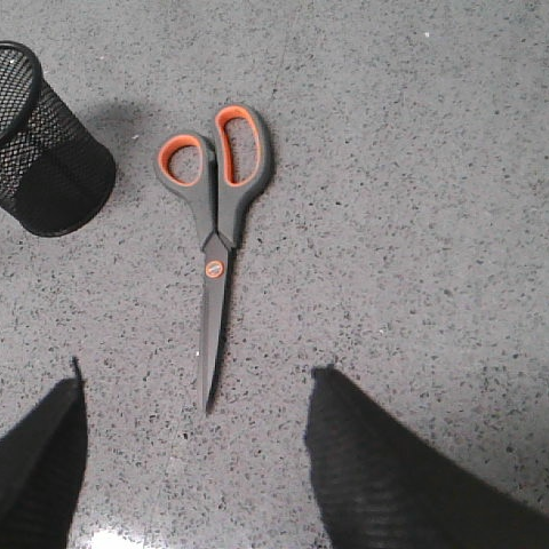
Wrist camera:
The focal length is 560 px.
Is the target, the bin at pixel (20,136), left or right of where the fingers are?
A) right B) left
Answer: B
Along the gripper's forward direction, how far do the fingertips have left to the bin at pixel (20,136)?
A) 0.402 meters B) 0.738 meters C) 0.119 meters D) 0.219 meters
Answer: D
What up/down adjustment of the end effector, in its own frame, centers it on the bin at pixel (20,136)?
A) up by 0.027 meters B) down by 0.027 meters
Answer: A
